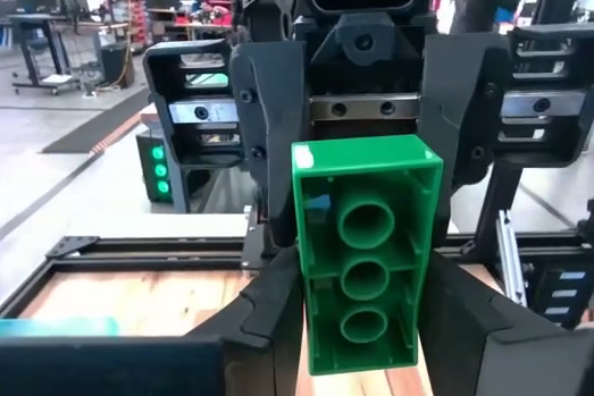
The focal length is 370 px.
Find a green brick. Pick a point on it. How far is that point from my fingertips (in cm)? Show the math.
Where the fingertips would meet: pixel (359, 267), depth ≈ 11.0 cm
Green brick: pixel (366, 180), depth ≈ 8.6 cm
Ahead = object depth - fingertip depth = 8.6 - 11.0 = -2.4 cm
Right of the fingertips ≈ -0.1 cm
Down from the fingertips ≈ -2.4 cm
Distance = √(ahead² + right² + down²) = √((-2.4)² + (-0.1)² + (-2.4)²) = 3.4 cm
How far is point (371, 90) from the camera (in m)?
0.150
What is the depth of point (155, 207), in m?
2.434
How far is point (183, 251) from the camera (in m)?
0.634
